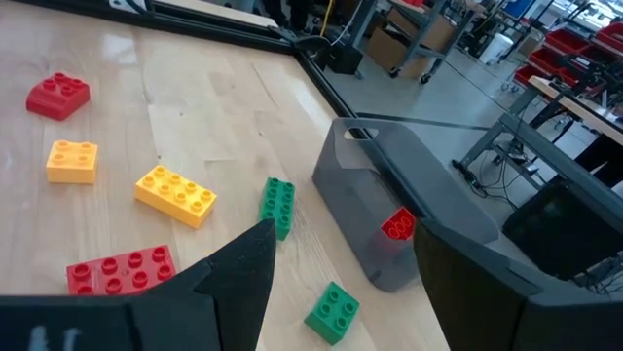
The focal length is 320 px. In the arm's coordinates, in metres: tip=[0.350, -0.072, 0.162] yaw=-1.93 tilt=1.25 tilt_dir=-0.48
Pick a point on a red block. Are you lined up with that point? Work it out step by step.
Red block: pixel (397, 226)
Going straight down, the gripper lands: below the image
Offset right in the image ≈ 0.148 m
Offset up in the image ≈ 0.169 m
Image right, in the arm's axes = (cos(yaw), sin(yaw)) = (cos(-1.93), sin(-1.93)) = (-0.352, -0.936)
Image up, in the arm's axes = (-sin(yaw), cos(yaw)) = (0.936, -0.352)
Move = offset right × image right + offset up × image up = 0.148 × (-0.352, -0.936) + 0.169 × (0.936, -0.352) = (0.106, -0.198) m
Target = tip + move = (0.350, -0.072) + (0.106, -0.198) = (0.456, -0.270) m
Length of the move = √(0.106² + (-0.198)²) = 0.225 m
Lined up (within 0.02 m)? 0.225 ≥ 0.02, so no
